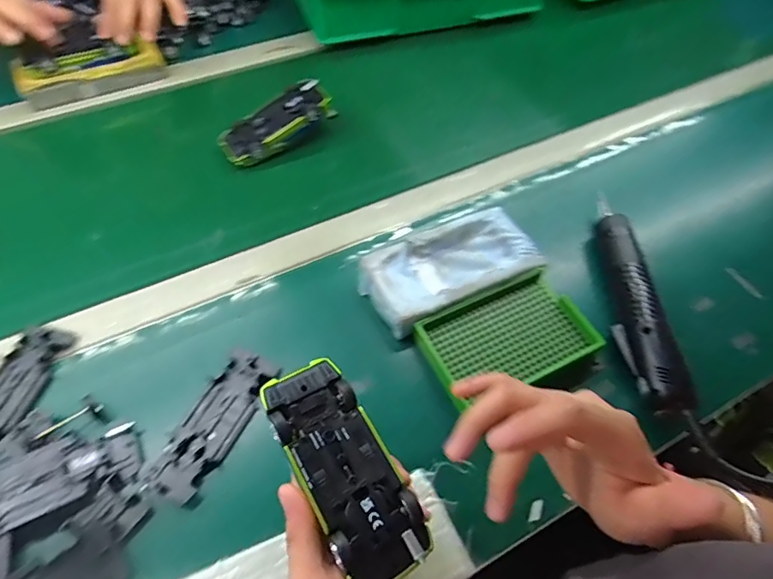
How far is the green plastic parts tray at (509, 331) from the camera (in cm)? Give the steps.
Edge pixels: (432, 370), (578, 308)
Physical size across the line of sight ≈ 13.9 cm
Apparent size = √((578 - 432)² + (370 - 308)²) = 159 px
Focal length ≈ 490 px
Distance from the camera = focal length · physical size / apparent size = 490 · 13.9 / 159 = 42.8 cm
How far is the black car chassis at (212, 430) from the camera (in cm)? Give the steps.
Edge pixels: (261, 358), (161, 496)
Physical size across the line of sight ≈ 13.8 cm
Apparent size = √((261 - 161)² + (496 - 358)²) = 170 px
Distance from the camera = focal length · physical size / apparent size = 490 · 13.8 / 170 = 39.8 cm
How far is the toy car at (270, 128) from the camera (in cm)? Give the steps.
Edge pixels: (227, 159), (327, 93)
Physical size across the line of sight ≈ 14.1 cm
Apparent size = √((327 - 227)² + (159 - 93)²) = 120 px
Distance from the camera = focal length · physical size / apparent size = 490 · 14.1 / 120 = 57.6 cm
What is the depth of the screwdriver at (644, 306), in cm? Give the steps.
Edge pixels: (600, 195), (683, 411)
Physical size across the line of sight ≈ 21.2 cm
Apparent size = √((683 - 600)² + (411 - 195)²) = 231 px
Distance from the camera = focal length · physical size / apparent size = 490 · 21.2 / 231 = 45.0 cm
